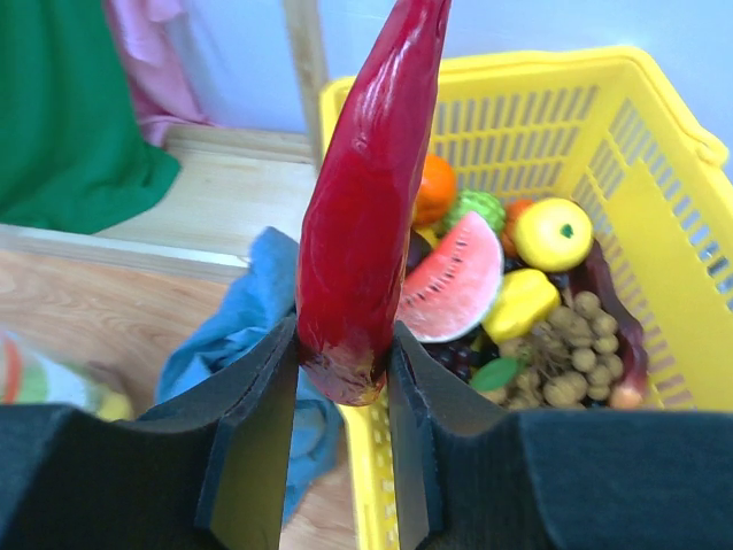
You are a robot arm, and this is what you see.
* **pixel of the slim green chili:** slim green chili not found
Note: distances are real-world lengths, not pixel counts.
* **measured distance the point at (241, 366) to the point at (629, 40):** 19.8 inches
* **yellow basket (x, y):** (641, 149)
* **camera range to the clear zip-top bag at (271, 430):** no clear zip-top bag in this image
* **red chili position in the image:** (373, 173)
